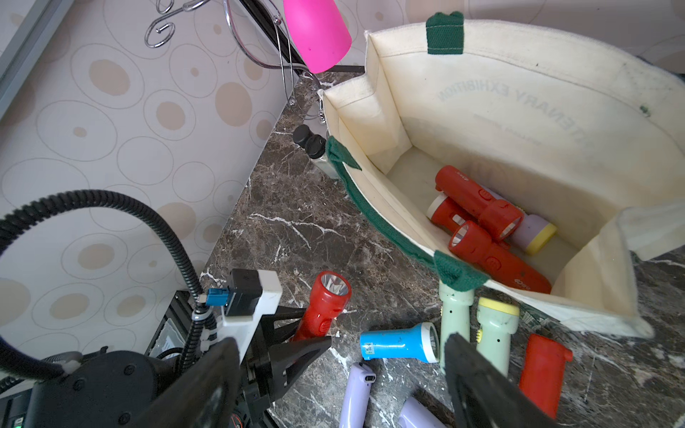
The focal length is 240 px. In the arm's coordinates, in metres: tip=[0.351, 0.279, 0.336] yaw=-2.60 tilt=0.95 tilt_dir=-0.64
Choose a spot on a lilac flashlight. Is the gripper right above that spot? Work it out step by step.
Lilac flashlight: pixel (360, 379)
Where the gripper would land: (444, 327)
Error right in the image ≈ -0.126 m
Error up in the image ≈ -0.069 m
Image right, in the arm's axes = (cos(yaw), sin(yaw)) = (cos(-2.60), sin(-2.60)) = (-0.857, -0.516)
Image up, in the arm's axes = (-sin(yaw), cos(yaw)) = (0.516, -0.857)
Move = error right × image right + error up × image up = -0.126 × (-0.857, -0.516) + (-0.069) × (0.516, -0.857) = (0.072, 0.124) m
Target = tip + move = (0.351, 0.279) + (0.072, 0.124) = (0.423, 0.403) m
Distance to move = √(0.072² + 0.124²) = 0.143 m
Lined up (within 0.02 m)? 0.143 ≥ 0.02, so no
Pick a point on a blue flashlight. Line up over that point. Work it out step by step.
Blue flashlight: pixel (415, 342)
Where the gripper would land: (444, 327)
Error right in the image ≈ -0.036 m
Error up in the image ≈ -0.018 m
Image right, in the arm's axes = (cos(yaw), sin(yaw)) = (cos(-2.60), sin(-2.60)) = (-0.857, -0.516)
Image up, in the arm's axes = (-sin(yaw), cos(yaw)) = (0.516, -0.857)
Move = error right × image right + error up × image up = -0.036 × (-0.857, -0.516) + (-0.018) × (0.516, -0.857) = (0.022, 0.034) m
Target = tip + move = (0.351, 0.279) + (0.022, 0.034) = (0.373, 0.313) m
Distance to move = √(0.022² + 0.034²) = 0.040 m
Already lined up (within 0.02 m)? 0.040 ≥ 0.02, so no
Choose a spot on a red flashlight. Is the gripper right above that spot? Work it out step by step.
Red flashlight: pixel (331, 290)
Where the gripper would land: (444, 327)
Error right in the image ≈ -0.092 m
Error up in the image ≈ 0.038 m
Image right, in the arm's axes = (cos(yaw), sin(yaw)) = (cos(-2.60), sin(-2.60)) = (-0.857, -0.516)
Image up, in the arm's axes = (-sin(yaw), cos(yaw)) = (0.516, -0.857)
Move = error right × image right + error up × image up = -0.092 × (-0.857, -0.516) + 0.038 × (0.516, -0.857) = (0.098, 0.015) m
Target = tip + move = (0.351, 0.279) + (0.098, 0.015) = (0.449, 0.294) m
Distance to move = √(0.098² + 0.015²) = 0.099 m
Lined up (within 0.02 m)? 0.099 ≥ 0.02, so no
